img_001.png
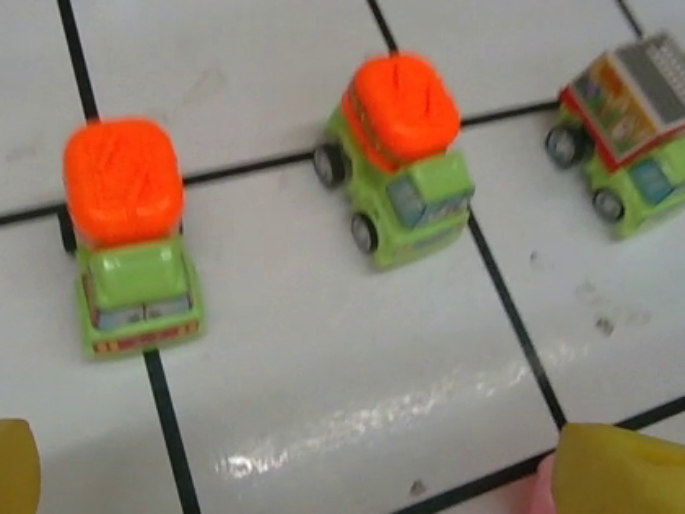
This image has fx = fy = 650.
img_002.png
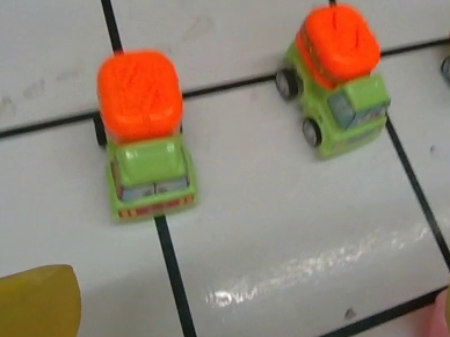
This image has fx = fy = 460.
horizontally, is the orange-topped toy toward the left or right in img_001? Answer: left
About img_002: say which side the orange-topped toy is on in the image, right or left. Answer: left
